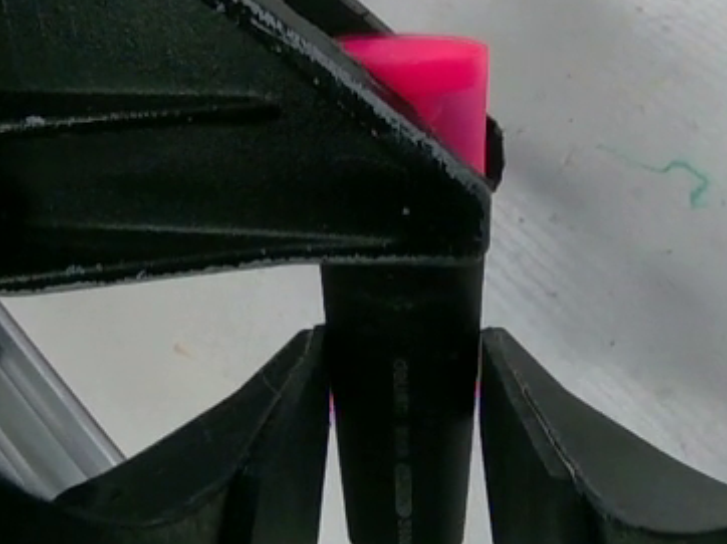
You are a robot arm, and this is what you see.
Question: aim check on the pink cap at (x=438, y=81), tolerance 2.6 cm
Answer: No

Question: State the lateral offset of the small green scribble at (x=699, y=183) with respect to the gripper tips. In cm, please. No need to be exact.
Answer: Right: 9 cm

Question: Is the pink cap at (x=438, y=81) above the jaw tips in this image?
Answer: Yes

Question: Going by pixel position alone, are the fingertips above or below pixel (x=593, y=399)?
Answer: Above

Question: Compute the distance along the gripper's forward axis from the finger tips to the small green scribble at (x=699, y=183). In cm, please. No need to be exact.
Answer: 7 cm

